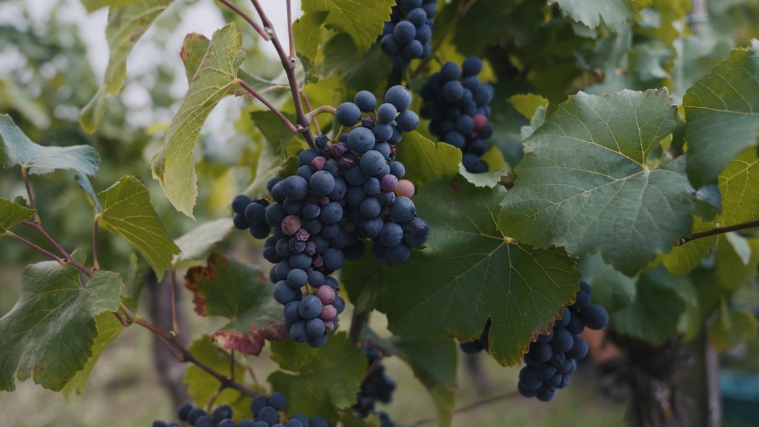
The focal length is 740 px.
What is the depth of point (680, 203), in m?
0.400
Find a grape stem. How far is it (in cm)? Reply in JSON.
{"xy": [232, 7], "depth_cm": 48.1}
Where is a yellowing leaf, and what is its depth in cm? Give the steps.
Position in the image: (195, 119)
Edge pixels: (166, 198), (232, 23)
Size in the image = sqrt((232 - 166)^2 + (198 - 23)^2) = 187 px
Actual size ≈ 11.3 cm
Depth = focal length * actual size / size in the image = 740 * 11.3 / 187 = 44.7 cm
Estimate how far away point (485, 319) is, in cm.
48.2
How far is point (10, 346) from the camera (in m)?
0.486
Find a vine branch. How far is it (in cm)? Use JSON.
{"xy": [129, 314], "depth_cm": 54.5}
